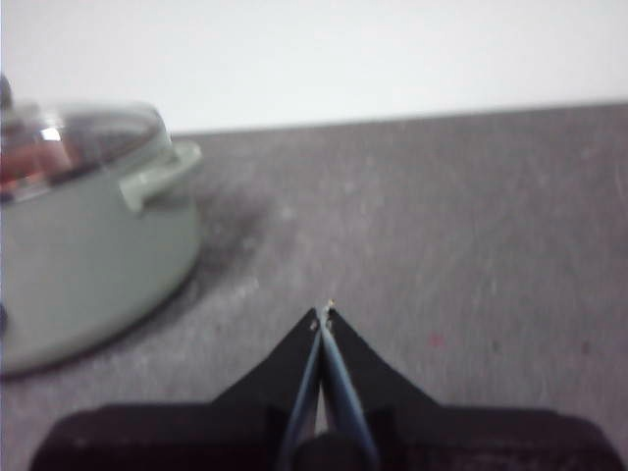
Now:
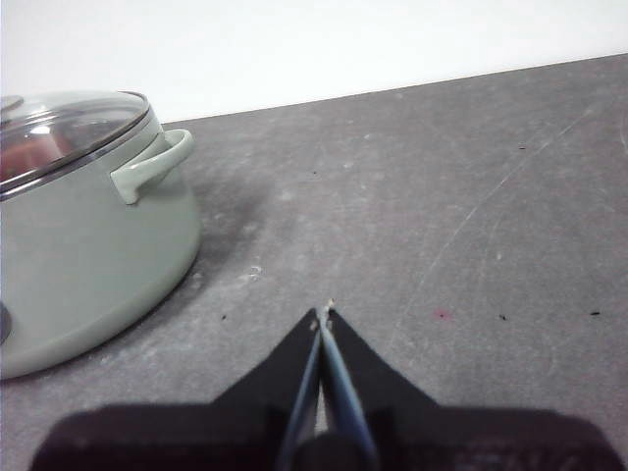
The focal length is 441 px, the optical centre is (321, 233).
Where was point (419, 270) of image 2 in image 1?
[415, 295]
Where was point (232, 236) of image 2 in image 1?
[231, 250]
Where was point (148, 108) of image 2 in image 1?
[159, 121]
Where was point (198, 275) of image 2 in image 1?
[195, 285]
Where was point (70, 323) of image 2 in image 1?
[65, 324]
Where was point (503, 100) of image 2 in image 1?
[503, 137]
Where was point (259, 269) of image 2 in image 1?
[256, 283]
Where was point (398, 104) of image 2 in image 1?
[401, 133]
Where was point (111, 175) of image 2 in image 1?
[119, 185]
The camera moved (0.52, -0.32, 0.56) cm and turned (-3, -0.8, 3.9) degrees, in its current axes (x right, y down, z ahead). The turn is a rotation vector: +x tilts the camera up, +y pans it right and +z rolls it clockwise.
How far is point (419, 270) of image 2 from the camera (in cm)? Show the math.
In image 1: (415, 295)
Lens distortion: small
Corrected for the turn = (415, 295) rotated by (3, 0.8, -3.9) degrees = (424, 265)
Parallax in x = 424 - 419 = 5 px, too small to triangulate
Estimated depth ≈ 33.4 cm
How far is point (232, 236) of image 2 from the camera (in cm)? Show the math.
In image 1: (231, 250)
Lens distortion: small
Corrected for the turn = (231, 250) rotated by (3, 0.8, -3.9) degrees = (238, 233)
Parallax in x = 238 - 232 = 6 px, too small to triangulate
Estimated depth ≈ 43.3 cm
